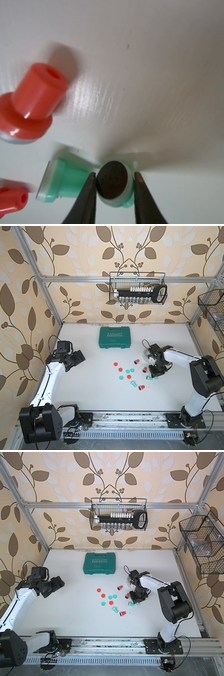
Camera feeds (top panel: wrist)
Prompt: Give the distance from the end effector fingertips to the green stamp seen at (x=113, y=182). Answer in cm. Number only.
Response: 0.7

